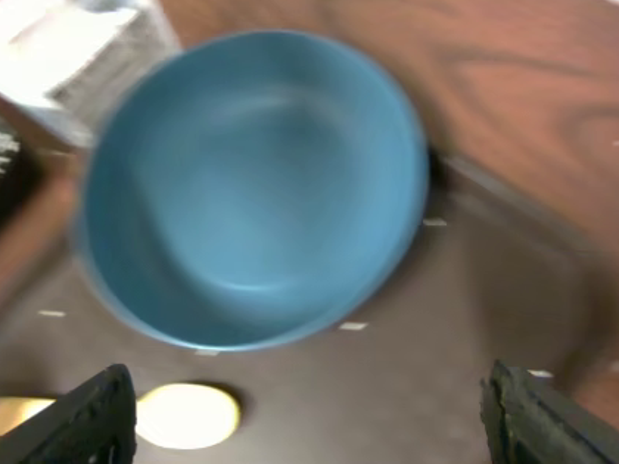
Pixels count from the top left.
The spot at pixel [273, 285] is at a depth of 293 mm.
The real-world distance between the spot at pixel [127, 97] and the spot at pixel [154, 416] is approximately 195 mm.
In the real scene, the spot at pixel [273, 285] and the spot at pixel [568, 245] are separated by 171 mm, point to point.
By my estimate, the spot at pixel [127, 97] is 300 mm from the camera.
The distance of the spot at pixel [140, 442] from the spot at pixel [426, 279] is about 189 mm.
